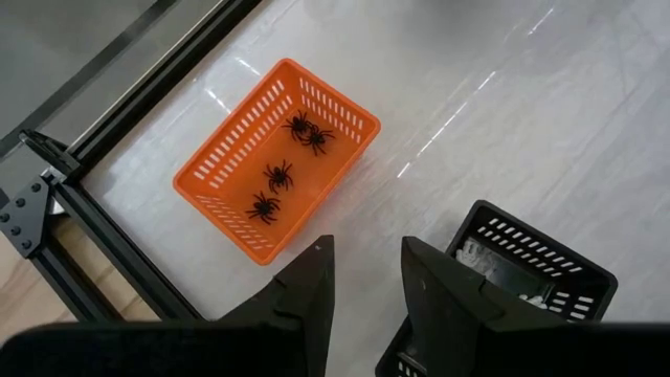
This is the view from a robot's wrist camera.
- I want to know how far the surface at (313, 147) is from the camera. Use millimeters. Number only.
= 337
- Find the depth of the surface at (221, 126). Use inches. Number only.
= 11.5
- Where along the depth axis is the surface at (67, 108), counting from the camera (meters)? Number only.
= 1.485
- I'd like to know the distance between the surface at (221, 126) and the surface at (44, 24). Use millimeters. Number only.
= 1982
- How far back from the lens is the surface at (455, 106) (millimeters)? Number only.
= 337
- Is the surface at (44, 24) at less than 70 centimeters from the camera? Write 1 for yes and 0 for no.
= 0
